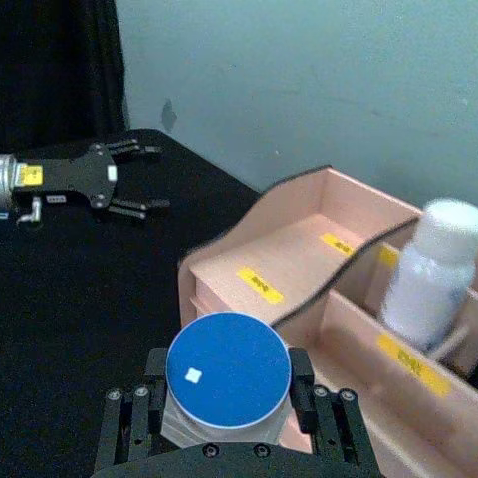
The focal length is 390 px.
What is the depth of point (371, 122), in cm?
44.5
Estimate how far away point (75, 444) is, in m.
0.31
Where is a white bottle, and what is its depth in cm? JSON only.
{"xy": [431, 274], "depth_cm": 23.7}
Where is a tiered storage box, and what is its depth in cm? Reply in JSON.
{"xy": [302, 213], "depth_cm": 42.1}
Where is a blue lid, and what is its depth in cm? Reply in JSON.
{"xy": [227, 371], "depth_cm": 14.6}
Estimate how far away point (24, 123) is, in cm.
87.6
